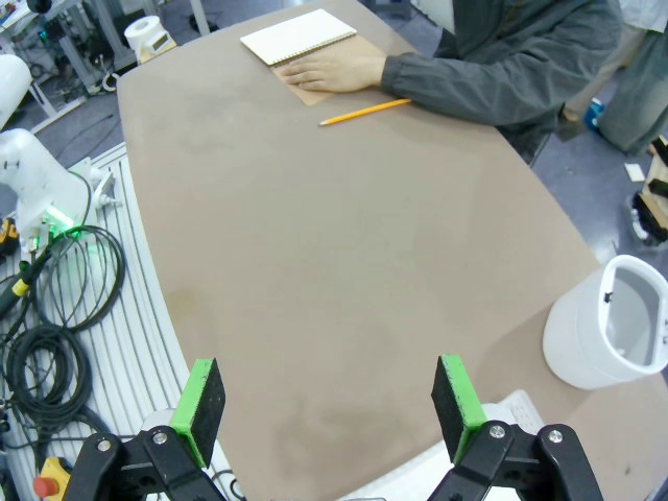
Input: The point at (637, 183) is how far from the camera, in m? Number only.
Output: 1.62
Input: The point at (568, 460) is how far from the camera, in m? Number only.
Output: 0.07
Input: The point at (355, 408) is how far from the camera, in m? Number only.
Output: 0.42
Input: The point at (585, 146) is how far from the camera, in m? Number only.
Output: 1.71
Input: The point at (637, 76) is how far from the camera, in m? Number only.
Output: 1.28
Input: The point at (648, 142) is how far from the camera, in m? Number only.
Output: 1.53
